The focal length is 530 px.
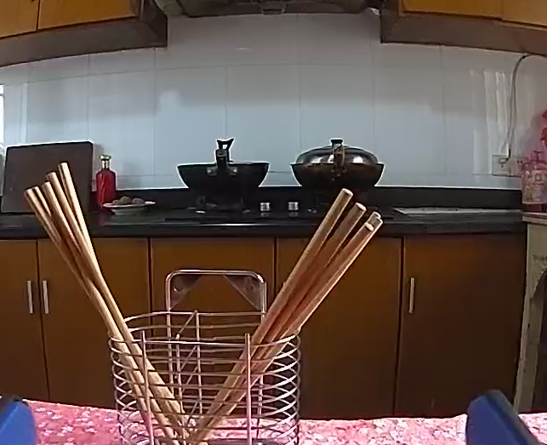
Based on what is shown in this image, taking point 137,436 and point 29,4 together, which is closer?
point 137,436

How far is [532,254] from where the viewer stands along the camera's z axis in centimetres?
141.6

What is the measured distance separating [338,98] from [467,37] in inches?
23.16

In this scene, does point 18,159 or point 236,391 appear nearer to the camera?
point 236,391

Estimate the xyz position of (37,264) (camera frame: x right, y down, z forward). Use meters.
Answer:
(-0.756, 0.126, 1.552)

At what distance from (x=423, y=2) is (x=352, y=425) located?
1591 millimetres

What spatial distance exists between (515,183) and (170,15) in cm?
160.5

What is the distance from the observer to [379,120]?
2064 mm

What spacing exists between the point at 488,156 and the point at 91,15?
65.15 inches

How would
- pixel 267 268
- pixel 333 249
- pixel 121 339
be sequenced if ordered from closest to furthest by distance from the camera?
1. pixel 333 249
2. pixel 121 339
3. pixel 267 268

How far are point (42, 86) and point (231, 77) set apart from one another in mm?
849

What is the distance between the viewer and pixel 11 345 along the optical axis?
1574 mm

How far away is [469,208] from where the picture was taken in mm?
2059

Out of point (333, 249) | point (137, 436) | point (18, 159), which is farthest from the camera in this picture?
point (18, 159)

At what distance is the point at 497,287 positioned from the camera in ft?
4.986

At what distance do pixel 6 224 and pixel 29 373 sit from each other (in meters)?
0.529

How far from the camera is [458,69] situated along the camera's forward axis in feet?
6.700

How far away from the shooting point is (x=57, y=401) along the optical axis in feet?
5.206

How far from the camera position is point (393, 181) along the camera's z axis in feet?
6.799

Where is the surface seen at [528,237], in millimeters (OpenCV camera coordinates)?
(775, 37, 1456)

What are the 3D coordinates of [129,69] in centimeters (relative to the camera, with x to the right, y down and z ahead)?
(-60.1, -65.4, 209.1)

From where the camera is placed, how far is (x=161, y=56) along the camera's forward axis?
6.835 ft
